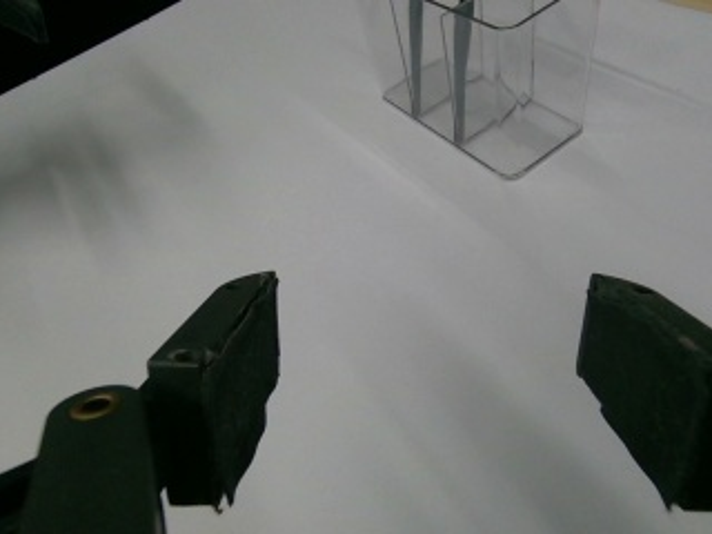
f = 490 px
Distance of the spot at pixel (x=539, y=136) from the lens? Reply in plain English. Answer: Seen from the camera, the spot at pixel (x=539, y=136) lies at a depth of 24.1 centimeters.
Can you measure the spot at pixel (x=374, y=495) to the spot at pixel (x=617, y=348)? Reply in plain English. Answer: Taking depth into account, the spot at pixel (x=374, y=495) and the spot at pixel (x=617, y=348) are 13.1 centimeters apart.
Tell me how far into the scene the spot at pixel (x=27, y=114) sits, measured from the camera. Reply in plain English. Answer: The image puts the spot at pixel (x=27, y=114) at a depth of 46.0 centimeters.
